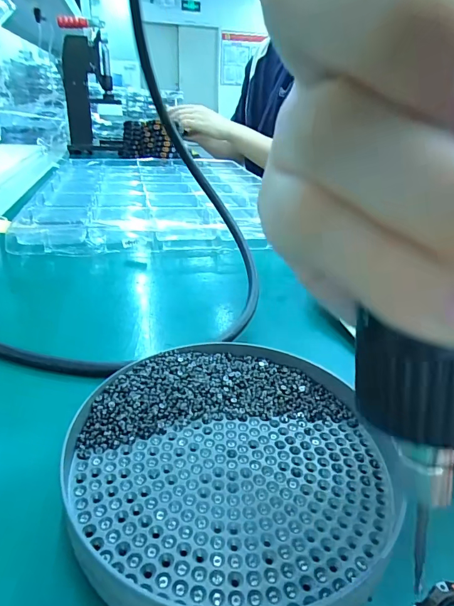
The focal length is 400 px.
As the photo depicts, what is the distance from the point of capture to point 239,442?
0.503ft

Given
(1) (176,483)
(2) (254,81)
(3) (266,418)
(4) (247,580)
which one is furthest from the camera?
(2) (254,81)

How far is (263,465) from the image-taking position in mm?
144

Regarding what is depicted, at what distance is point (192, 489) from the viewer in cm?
13.4

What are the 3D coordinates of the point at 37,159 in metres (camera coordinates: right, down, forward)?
(-0.382, -0.291, 0.805)

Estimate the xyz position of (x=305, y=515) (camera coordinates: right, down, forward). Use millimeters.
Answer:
(25, 68, 128)

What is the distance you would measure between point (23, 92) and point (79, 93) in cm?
183.5

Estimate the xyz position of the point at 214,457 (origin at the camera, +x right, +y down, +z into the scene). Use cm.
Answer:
(-0.5, 5.6, 14.6)

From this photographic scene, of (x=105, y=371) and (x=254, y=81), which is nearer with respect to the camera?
(x=105, y=371)

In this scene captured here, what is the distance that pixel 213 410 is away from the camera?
0.166 m

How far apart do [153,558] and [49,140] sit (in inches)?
38.71

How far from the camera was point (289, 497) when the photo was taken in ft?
0.439

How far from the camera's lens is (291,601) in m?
0.106

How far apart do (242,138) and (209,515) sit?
2.962 ft

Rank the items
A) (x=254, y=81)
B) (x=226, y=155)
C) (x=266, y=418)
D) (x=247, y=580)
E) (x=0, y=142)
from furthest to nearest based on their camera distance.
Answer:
(x=254, y=81) → (x=226, y=155) → (x=0, y=142) → (x=266, y=418) → (x=247, y=580)

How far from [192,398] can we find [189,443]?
0.81 inches

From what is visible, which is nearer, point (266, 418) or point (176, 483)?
point (176, 483)

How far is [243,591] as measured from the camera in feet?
0.352

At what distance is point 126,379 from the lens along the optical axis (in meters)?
0.166

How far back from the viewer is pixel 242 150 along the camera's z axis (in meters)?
0.945

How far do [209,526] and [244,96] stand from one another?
4.220 feet

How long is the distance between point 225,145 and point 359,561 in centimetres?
92.6

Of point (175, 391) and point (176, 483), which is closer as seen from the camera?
point (176, 483)
